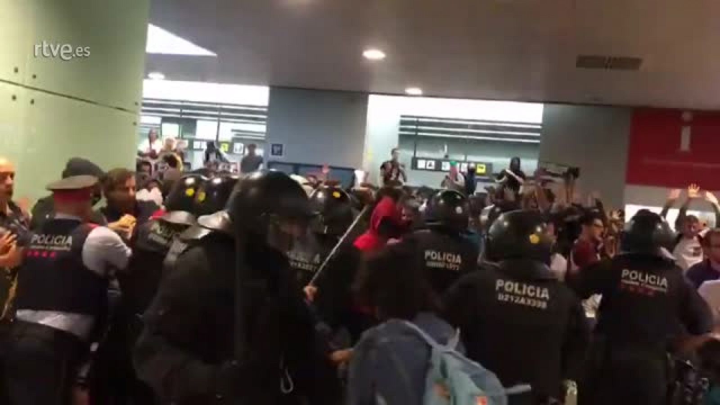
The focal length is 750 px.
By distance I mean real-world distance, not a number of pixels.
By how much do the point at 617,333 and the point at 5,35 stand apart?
3907mm

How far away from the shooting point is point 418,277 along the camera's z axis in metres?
2.72

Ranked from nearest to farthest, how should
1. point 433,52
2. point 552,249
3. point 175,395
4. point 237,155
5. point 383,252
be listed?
point 175,395 → point 383,252 → point 552,249 → point 433,52 → point 237,155

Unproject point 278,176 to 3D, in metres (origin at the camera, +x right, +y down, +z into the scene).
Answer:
(-0.25, -0.08, 2.29)

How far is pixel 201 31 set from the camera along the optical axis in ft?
30.2

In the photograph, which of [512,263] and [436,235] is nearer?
[512,263]

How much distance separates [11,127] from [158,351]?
3026 mm

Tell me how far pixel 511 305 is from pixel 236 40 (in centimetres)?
716

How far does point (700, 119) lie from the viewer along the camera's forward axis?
13.3 metres

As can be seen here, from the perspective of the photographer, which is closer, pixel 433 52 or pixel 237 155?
pixel 433 52

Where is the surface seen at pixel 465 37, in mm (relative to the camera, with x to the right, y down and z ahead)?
(1184, -1847, 8383)

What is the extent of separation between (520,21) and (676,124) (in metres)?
7.15

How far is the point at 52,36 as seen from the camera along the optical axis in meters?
4.82

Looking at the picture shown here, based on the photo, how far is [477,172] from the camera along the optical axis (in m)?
16.2

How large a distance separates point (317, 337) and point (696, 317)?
2591mm

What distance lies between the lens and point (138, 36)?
19.5ft

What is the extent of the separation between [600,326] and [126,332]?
2624 mm

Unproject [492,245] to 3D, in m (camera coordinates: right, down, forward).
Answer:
(0.64, 0.21, 3.66)

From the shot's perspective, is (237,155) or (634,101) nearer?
(634,101)

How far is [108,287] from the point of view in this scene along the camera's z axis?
12.6ft

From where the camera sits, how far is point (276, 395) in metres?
2.14

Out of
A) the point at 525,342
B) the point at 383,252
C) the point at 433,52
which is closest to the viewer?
the point at 383,252

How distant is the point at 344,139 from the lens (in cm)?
1459
